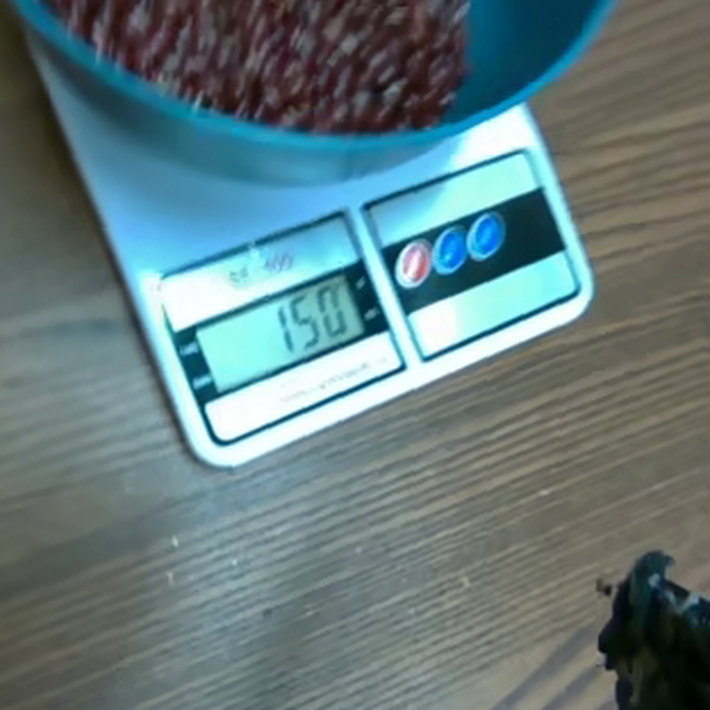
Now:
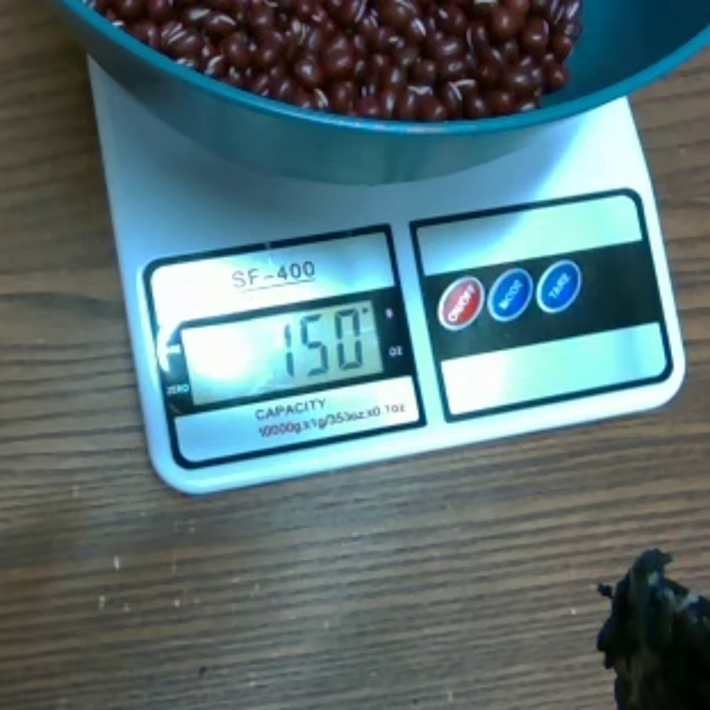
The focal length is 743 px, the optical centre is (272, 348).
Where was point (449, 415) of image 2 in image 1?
[423, 357]
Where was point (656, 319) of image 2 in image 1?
[561, 248]
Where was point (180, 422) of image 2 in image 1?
[210, 408]
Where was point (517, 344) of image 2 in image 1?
[463, 289]
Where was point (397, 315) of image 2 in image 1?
[366, 283]
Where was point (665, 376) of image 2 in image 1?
[577, 292]
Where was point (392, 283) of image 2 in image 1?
[356, 258]
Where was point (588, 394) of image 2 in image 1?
[524, 318]
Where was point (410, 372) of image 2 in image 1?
[385, 328]
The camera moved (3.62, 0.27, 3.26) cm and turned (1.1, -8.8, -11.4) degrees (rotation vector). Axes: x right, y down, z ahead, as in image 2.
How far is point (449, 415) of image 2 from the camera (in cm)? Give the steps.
In image 1: (423, 357)
Lens distortion: small
Without the rotation = (423, 357) rotated by (-1.1, 8.8, 11.4) degrees = (540, 415)
Parallax in x = 540 - 449 = 91 px
Pixels from centre = 540 - 272 = 268 px
Depth = (focal length * move right - pixels from centre * move ahead) / parallax = (743 * 3.62 - 268 * 3.26) / 91 = (2689.66 - 873.68) / 91 = 1815.98 / 91 = 20.0 cm
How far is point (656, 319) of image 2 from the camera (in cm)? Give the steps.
In image 1: (561, 248)
Lens distortion: small
Without the rotation = (561, 248) rotated by (-1.1, 8.8, 11.4) degrees = (715, 331)
Parallax in x = 715 - 656 = 59 px
Pixels from centre = 715 - 272 = 443 px
Depth = (focal length * move right - pixels from centre * move ahead) / parallax = (743 * 3.62 - 443 * 3.26) / 59 = (2689.66 - 1444.18) / 59 = 1245.48 / 59 = 21.1 cm
